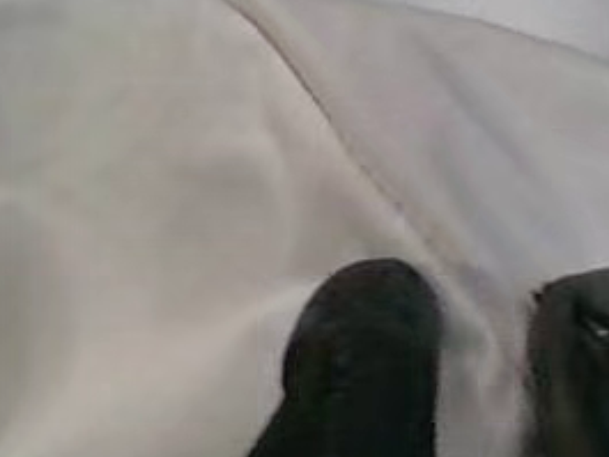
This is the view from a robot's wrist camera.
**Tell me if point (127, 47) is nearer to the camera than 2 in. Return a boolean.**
False

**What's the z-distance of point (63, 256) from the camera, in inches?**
5.0

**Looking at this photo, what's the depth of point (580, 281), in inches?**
3.7

